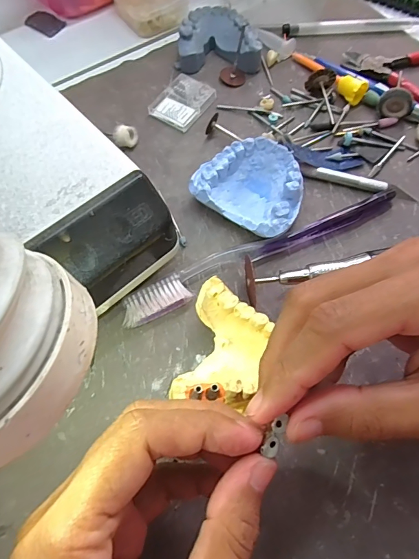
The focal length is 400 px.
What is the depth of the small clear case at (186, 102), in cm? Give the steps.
Opposite edges: (201, 81), (164, 123)
Actual span across the line of sight: about 4.3 cm
Span in the image = sqrt((201 - 164)^2 + (123 - 81)^2) = 56 px
Depth = focal length * actual span / span in the image = 400 * 4.3 / 56 = 30.7 cm
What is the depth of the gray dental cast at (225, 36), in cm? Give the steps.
Opposite edges: (177, 45), (262, 45)
Actual span across the line of sight: about 6.9 cm
Span in the image = 262 - 177 = 85 px
Depth = focal length * actual span / span in the image = 400 * 6.9 / 85 = 32.5 cm
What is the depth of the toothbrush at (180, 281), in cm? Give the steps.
Opposite edges: (125, 314), (392, 189)
Actual span across the line of sight: about 18.4 cm
Span in the image = sqrt((392 - 125)^2 + (314 - 189)^2) = 295 px
Depth = focal length * actual span / span in the image = 400 * 18.4 / 295 = 24.9 cm
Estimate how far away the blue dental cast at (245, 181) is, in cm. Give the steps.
Opposite edges: (200, 166), (294, 222)
Actual span across the line of sight: about 7.1 cm
Span in the image = sqrt((294 - 200)^2 + (222 - 166)^2) = 109 px
Depth = focal length * actual span / span in the image = 400 * 7.1 / 109 = 26.1 cm
